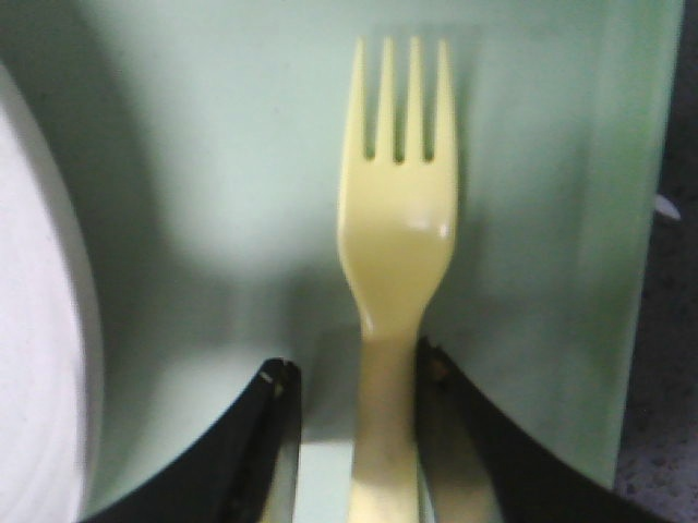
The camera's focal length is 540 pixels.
**How much space is there between your fingertips and the fork? [centimeters] Reply in plain English.**
The gap between the jaw tips and the fork is about 3.8 cm.

**lateral delta fingertips to the plate at pixel [49, 326]
[centimeters] Reply in plain English.**
Taken left-right from the claw, the plate at pixel [49, 326] is located 7.2 cm to the left.

**Is the gripper going to be short of the plate at pixel [49, 326] even after moving 3 cm in the direction it points? Answer yes or no.**
No.

